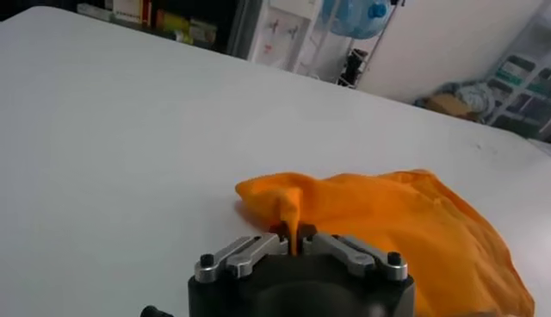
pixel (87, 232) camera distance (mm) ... 188
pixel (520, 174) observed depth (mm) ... 586
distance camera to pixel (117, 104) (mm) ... 310
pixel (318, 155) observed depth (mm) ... 366
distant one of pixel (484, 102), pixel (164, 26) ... pixel (484, 102)
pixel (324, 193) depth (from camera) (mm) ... 277
